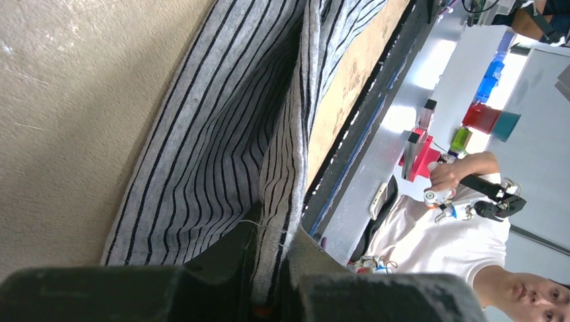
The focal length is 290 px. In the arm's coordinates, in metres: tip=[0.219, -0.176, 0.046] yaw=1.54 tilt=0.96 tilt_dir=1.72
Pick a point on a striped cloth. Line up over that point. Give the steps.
Striped cloth: at (222, 141)
Spot straight below the gripper: (244, 193)
Error right in the picture ≈ 0.000 m
Error up in the picture ≈ 0.029 m
Picture right, in the arm's axes = (cos(yaw), sin(yaw)) = (cos(1.54), sin(1.54)) = (0.031, 1.000)
Picture up, in the arm's axes = (-sin(yaw), cos(yaw)) = (-1.000, 0.031)
Move = error right × picture right + error up × picture up = 0.000 × (0.031, 1.000) + 0.029 × (-1.000, 0.031) = (-0.029, 0.001) m
Goal = tip + move = (0.219, -0.176) + (-0.029, 0.001) = (0.190, -0.175) m
Length of the move = √((-0.029)² + 0.001²) = 0.029 m
Lined up to begin with (within 0.02 m)? 0.029 ≥ 0.02, so no
